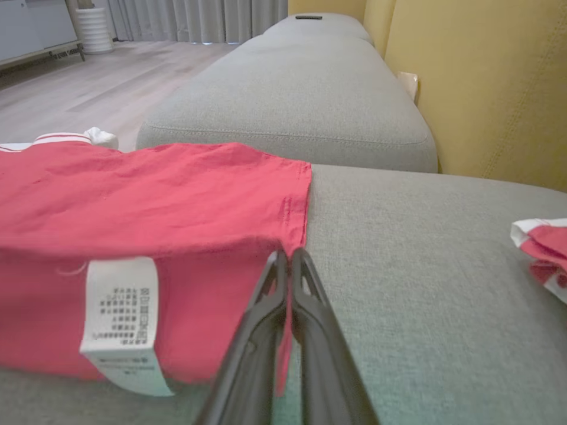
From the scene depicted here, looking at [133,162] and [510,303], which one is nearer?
[510,303]

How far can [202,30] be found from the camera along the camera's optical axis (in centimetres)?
339.5

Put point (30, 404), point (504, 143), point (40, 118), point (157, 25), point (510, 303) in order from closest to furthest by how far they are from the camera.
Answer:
point (30, 404) → point (510, 303) → point (504, 143) → point (40, 118) → point (157, 25)

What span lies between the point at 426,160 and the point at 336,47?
26.15 inches

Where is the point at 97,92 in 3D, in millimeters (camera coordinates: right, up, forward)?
(-1165, 747, 1860)

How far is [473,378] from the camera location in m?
0.135

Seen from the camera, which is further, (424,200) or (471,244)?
(424,200)

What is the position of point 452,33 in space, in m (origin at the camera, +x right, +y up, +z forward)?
(0.328, 0.349, 0.577)

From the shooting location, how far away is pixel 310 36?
1158mm

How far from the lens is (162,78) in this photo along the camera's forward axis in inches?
83.55

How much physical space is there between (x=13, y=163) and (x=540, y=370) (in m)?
0.437

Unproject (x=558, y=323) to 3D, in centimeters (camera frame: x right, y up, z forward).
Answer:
(16.5, -6.6, 16.2)

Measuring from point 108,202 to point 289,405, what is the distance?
0.664 ft

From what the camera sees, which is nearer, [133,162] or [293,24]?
[133,162]

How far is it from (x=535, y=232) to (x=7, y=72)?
3387 millimetres

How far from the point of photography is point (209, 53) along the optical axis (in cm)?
291.1

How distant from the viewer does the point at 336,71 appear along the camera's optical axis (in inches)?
28.73

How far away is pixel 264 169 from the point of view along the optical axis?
28.9 centimetres

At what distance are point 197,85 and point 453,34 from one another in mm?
514

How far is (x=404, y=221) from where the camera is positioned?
0.240 metres

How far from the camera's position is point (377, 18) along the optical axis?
5.068ft

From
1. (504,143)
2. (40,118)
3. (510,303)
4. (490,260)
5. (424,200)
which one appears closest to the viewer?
(510,303)

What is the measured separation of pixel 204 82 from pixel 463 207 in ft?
1.896
